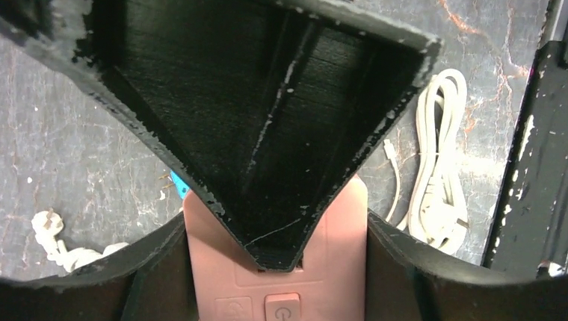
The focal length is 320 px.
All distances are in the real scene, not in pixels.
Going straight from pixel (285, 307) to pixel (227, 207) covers 0.046m.
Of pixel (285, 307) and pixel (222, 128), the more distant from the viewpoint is pixel (285, 307).
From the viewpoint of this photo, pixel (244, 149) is 0.072m away.
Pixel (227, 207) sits 0.083m from the camera.
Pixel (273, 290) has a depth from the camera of 0.106m.
